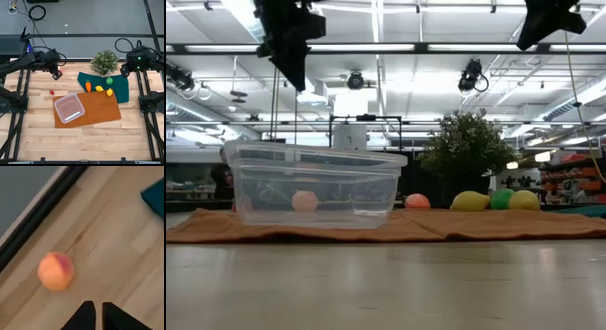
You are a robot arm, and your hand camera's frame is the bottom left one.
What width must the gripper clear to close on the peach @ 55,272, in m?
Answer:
0.050 meters
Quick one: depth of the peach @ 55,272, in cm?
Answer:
31.7 centimeters
